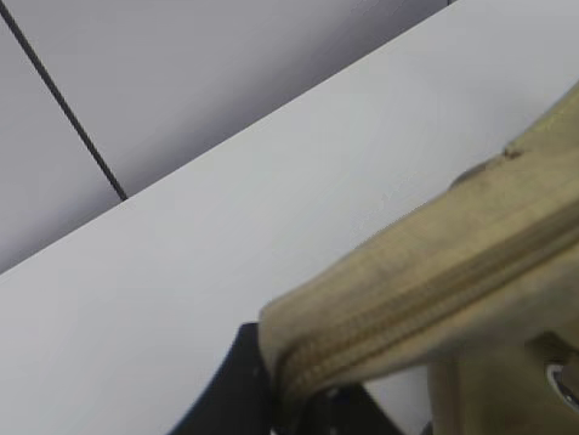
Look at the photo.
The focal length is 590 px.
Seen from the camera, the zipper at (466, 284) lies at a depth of 9.9cm.
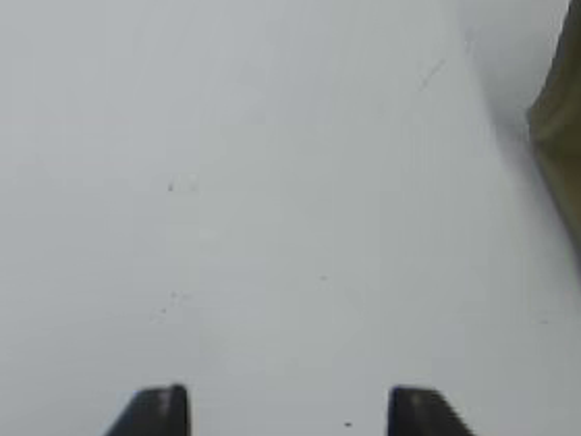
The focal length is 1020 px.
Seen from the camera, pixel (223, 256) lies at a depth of 42.0cm.
